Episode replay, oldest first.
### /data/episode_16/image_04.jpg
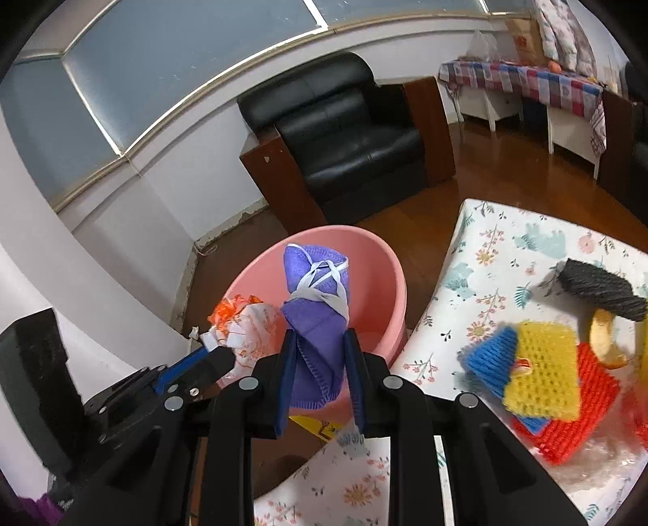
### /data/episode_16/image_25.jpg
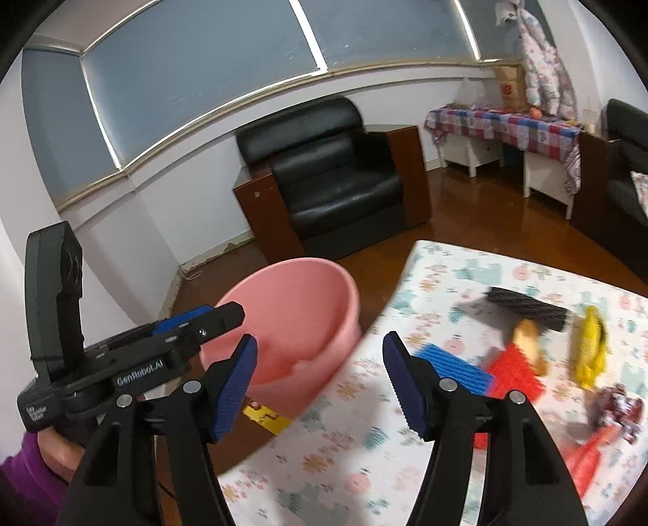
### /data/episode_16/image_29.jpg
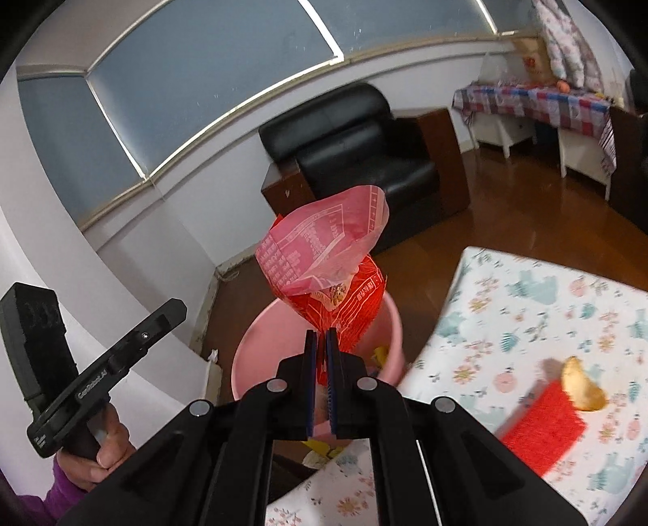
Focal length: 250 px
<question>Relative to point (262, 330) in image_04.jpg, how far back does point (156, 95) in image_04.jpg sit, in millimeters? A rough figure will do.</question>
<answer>829 mm, approximately.</answer>
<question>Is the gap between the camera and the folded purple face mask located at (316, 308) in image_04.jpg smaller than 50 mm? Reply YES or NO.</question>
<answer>NO.</answer>
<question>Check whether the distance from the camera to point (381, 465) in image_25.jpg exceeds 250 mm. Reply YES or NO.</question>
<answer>NO.</answer>
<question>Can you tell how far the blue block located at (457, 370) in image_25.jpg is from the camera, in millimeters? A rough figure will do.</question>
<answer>187 mm or so.</answer>
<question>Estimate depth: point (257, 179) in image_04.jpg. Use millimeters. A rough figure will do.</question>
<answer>Maybe 905 mm.</answer>
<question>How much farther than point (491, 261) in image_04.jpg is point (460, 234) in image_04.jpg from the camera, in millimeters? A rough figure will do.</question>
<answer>Roughly 36 mm farther from the camera.</answer>
